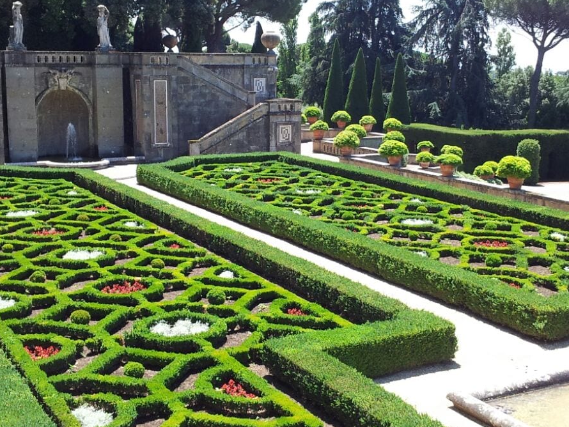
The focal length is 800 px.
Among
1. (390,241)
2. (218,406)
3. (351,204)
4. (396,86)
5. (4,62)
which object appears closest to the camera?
(218,406)

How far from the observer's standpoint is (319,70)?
1880 inches

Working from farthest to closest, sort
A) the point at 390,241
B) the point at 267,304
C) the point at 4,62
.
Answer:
the point at 4,62 > the point at 390,241 > the point at 267,304

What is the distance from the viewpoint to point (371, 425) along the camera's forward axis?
779 cm

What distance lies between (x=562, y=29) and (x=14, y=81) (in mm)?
31025

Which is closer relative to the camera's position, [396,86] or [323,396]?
[323,396]

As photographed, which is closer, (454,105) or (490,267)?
(490,267)

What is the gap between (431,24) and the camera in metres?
46.6

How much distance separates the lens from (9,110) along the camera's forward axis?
29289 mm

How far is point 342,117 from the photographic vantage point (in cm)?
3970

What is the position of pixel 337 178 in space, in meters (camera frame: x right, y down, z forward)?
(1.53, -1.03, 23.21)

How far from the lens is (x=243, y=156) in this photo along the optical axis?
26737 millimetres

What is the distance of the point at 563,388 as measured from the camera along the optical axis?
957cm

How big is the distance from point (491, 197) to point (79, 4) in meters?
25.1

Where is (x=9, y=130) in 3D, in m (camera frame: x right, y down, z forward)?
(-10.04, -3.03, 29.28)

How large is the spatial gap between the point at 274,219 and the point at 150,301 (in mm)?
5655

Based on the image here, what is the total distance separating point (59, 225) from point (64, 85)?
15.9 m

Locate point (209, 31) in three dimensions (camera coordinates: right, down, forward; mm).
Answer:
(-4274, -10391, 45294)

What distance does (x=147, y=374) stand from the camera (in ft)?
30.6

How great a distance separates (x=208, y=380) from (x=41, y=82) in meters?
23.9

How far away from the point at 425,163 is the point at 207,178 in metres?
8.45

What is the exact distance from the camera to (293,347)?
31.2ft
